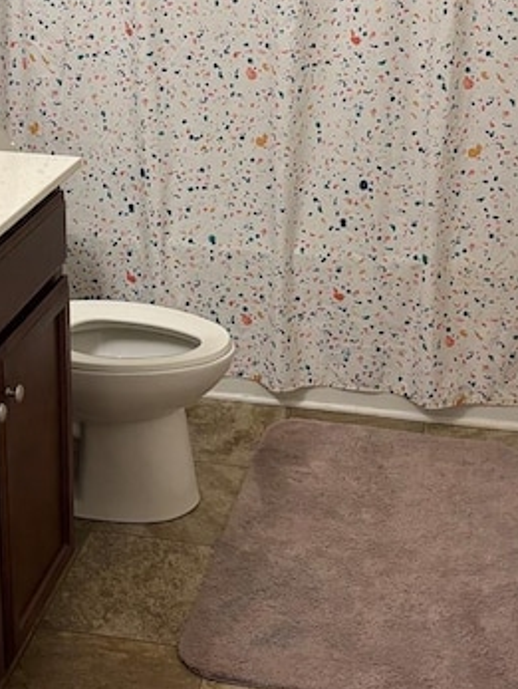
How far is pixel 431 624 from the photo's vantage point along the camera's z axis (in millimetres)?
2507

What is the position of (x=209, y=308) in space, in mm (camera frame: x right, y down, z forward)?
(-122, -88, 3278)

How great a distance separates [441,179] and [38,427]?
123cm

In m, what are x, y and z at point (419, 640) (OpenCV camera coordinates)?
(0.29, 0.53, 2.46)

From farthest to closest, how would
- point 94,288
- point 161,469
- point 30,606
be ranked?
point 94,288, point 161,469, point 30,606

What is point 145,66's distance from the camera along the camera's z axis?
10.0 feet

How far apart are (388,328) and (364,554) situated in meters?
0.69

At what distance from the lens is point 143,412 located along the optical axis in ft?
8.72

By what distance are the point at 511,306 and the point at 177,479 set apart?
2.95ft

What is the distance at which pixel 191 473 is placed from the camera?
2875 mm

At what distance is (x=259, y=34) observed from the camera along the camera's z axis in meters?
3.00

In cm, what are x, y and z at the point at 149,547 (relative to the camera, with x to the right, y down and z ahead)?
(-22, 41, 273)

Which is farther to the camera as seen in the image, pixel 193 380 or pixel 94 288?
pixel 94 288

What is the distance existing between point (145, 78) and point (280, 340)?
0.71 metres

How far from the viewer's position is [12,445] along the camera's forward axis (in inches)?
82.8

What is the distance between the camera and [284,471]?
3.03m

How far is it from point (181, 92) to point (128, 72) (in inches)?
5.3

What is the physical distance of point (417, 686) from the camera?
2.34 meters

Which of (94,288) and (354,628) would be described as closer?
(354,628)

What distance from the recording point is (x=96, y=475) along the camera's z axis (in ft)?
9.15

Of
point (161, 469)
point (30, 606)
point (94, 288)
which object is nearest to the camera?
point (30, 606)

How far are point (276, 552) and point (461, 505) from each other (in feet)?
1.48
